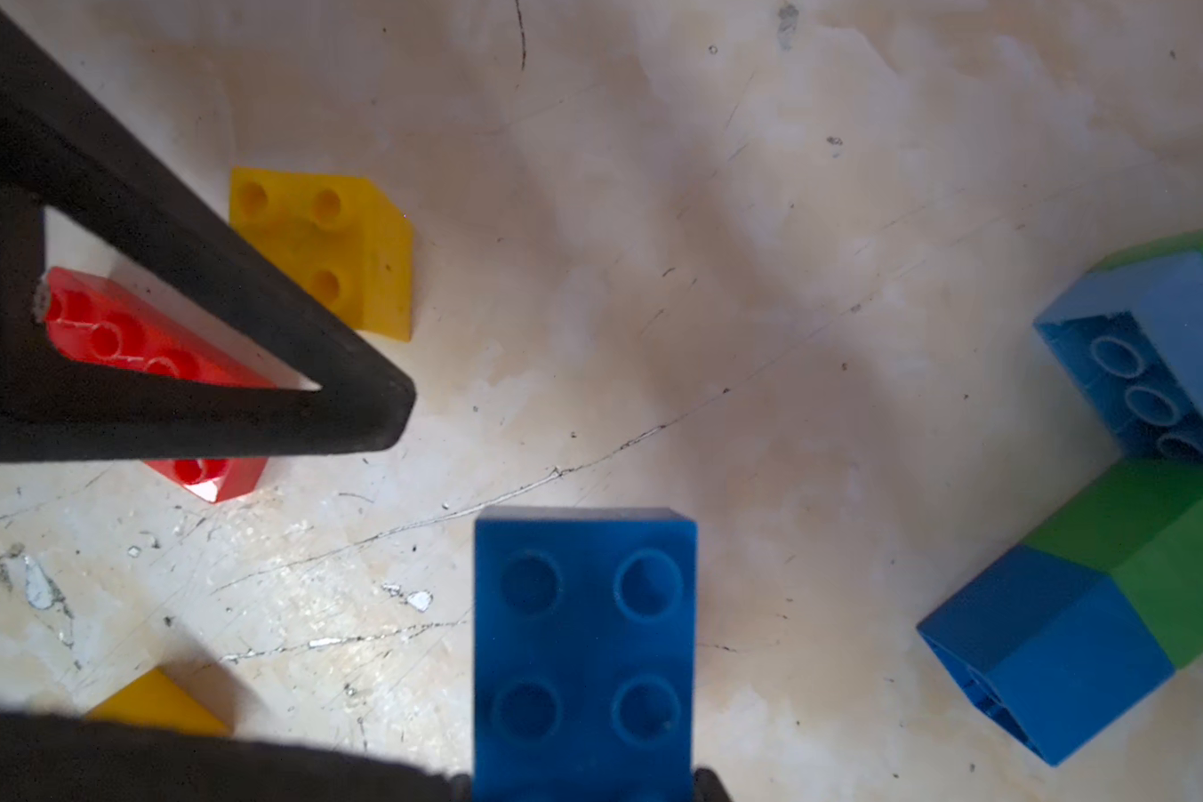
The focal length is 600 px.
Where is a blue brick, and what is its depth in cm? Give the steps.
Position in the image: (582, 577)
Edge pixels: (474, 748), (689, 750)
Apparent size = √((689 − 474)² + (750 − 748)²) = 215 px
True size ≈ 3.0 cm
Distance from the camera = focal length × true size / apparent size = 600 × 3.0 / 215 = 8.4 cm
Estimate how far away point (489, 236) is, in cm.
16.7
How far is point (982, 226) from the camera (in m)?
0.164
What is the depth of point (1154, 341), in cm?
14.0
